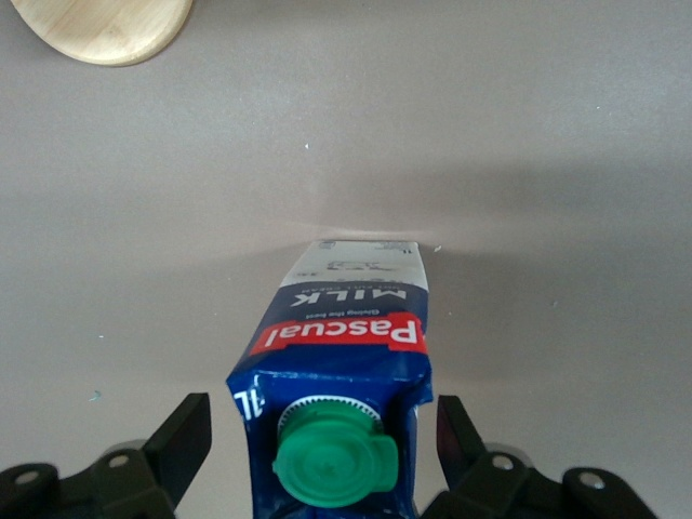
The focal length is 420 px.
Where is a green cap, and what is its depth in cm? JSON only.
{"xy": [335, 458], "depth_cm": 11.5}
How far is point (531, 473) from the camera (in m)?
0.109
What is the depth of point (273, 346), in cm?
13.2
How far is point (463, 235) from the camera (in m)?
0.294
